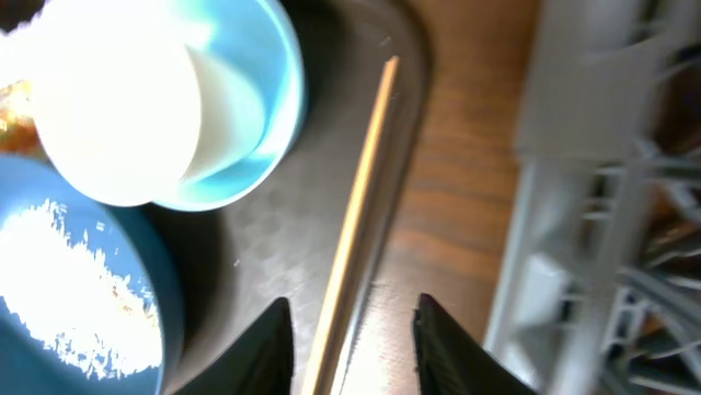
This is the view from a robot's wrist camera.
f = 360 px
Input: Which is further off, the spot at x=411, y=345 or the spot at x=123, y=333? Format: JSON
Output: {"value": "spot at x=123, y=333"}
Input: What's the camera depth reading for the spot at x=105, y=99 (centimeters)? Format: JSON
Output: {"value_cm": 14}
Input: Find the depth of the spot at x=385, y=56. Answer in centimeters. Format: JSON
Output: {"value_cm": 20}
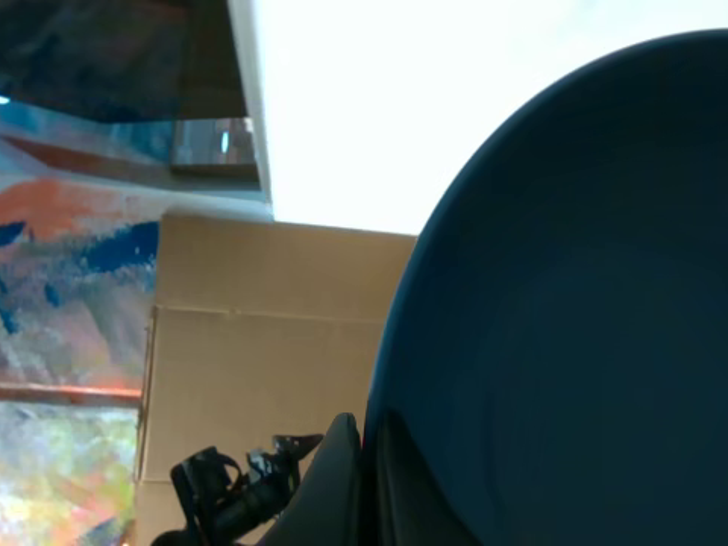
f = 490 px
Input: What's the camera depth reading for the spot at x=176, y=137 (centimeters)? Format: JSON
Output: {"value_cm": 109}
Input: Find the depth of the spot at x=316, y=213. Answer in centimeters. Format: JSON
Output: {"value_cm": 106}
